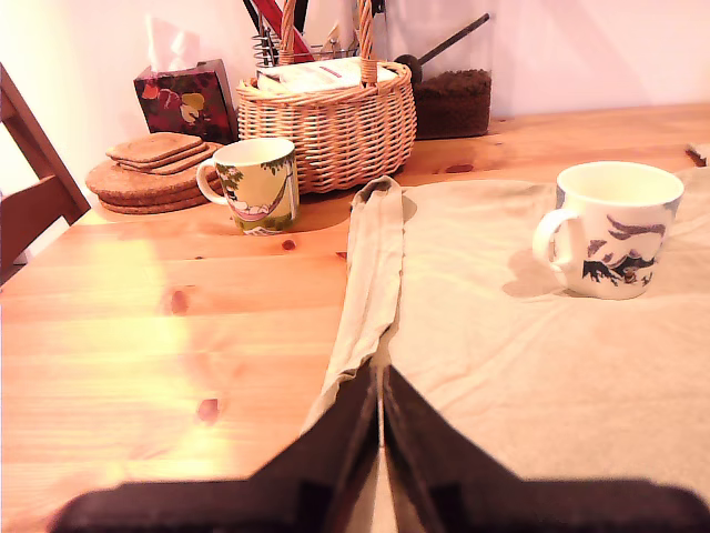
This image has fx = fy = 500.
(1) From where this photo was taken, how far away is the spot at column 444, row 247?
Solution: The depth is 43.1cm.
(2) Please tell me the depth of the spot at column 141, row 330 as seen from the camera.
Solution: It's about 40.5cm away.
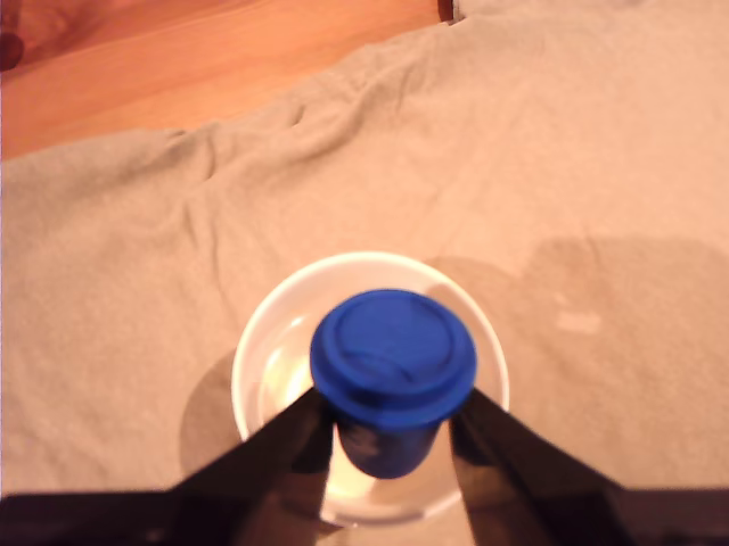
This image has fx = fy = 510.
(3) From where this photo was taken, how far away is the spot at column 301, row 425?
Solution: The depth is 10.0cm.
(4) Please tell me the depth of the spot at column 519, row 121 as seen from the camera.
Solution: It's about 29.9cm away.
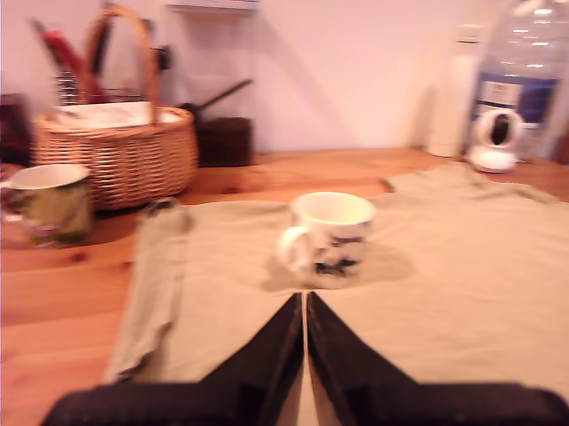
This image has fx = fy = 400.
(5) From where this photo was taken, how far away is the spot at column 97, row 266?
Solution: The depth is 42.0cm.
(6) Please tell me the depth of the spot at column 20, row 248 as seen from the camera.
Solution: It's about 45.0cm away.
